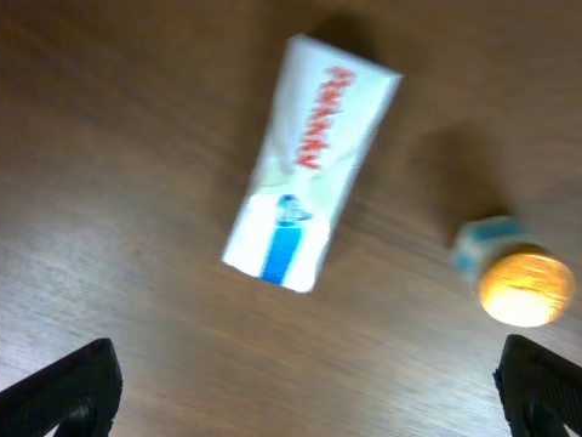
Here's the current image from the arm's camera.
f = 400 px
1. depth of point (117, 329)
273 millimetres
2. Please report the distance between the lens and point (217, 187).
234 millimetres
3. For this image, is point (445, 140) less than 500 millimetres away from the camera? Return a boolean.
true
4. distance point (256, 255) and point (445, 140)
121 millimetres
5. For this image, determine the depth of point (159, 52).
214 millimetres
